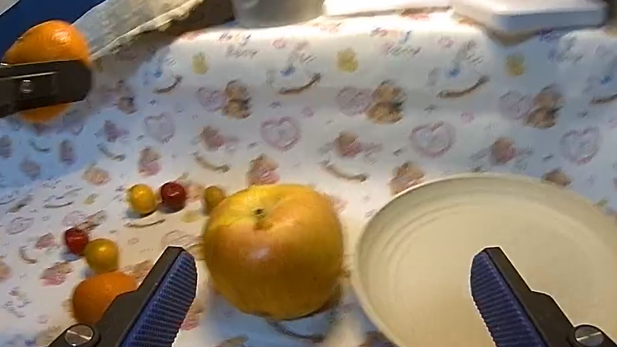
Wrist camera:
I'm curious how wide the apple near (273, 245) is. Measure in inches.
~3 in
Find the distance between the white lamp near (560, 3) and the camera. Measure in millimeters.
~279 mm
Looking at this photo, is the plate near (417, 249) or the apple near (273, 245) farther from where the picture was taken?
The plate
